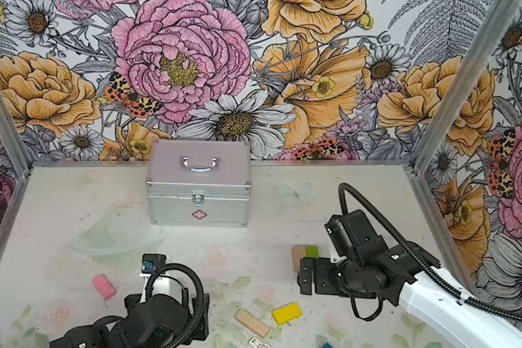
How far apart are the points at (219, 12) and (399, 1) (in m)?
0.397
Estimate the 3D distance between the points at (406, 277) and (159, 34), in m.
0.751
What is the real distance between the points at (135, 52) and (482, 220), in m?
0.936
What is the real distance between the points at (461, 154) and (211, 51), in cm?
70.8
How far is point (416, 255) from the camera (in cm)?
56.9
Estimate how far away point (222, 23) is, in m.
0.953
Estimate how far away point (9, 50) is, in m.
0.998
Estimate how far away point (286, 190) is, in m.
1.171
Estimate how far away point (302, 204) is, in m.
1.162
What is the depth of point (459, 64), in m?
1.034
